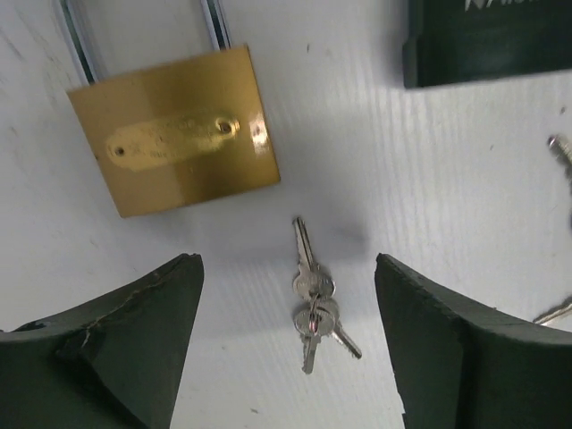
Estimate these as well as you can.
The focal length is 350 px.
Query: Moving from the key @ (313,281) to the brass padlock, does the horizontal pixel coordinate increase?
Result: no
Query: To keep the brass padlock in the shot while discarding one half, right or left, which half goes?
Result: right
